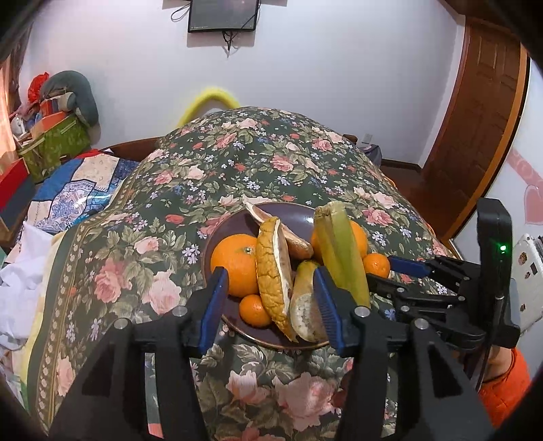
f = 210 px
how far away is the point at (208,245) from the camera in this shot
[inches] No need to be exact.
9 inches

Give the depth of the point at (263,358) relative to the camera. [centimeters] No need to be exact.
16 centimeters

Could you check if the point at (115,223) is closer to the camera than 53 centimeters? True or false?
true

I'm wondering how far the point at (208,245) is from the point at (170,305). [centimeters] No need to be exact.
8 centimeters

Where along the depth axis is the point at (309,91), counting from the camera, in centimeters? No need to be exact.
124 centimeters

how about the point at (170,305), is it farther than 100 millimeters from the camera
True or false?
true

